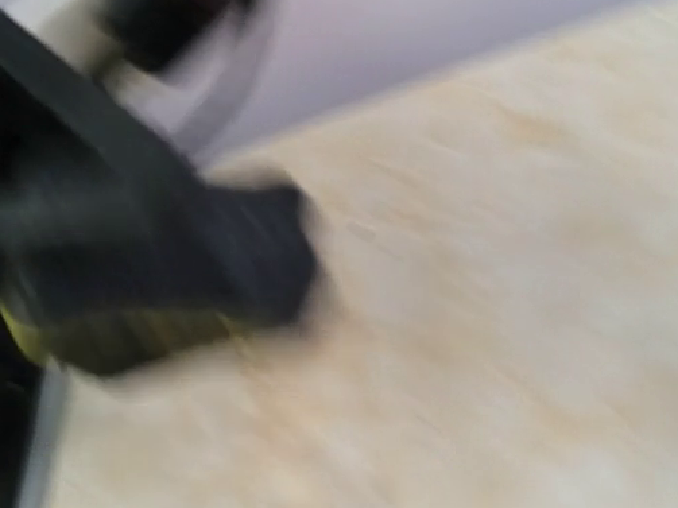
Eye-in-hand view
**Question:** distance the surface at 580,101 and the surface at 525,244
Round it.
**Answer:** About 0.11 m, straight-line.

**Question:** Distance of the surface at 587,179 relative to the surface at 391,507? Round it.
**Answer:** Somewhere around 0.20 m.

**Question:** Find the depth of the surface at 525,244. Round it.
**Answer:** About 0.34 m from the camera.

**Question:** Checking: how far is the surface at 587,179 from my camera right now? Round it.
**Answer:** Looks like 0.35 m.

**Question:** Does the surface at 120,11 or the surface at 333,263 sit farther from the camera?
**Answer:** The surface at 333,263, I'd say.

